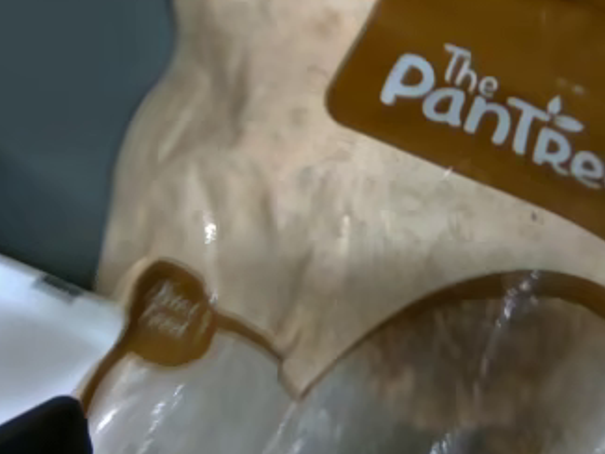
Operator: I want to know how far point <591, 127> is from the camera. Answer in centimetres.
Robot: ~12.1 cm
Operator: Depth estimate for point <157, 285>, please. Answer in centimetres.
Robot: ~13.1 cm
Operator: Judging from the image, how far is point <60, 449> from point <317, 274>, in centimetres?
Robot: ~5.5 cm
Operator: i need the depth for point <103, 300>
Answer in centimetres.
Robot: ~13.2 cm
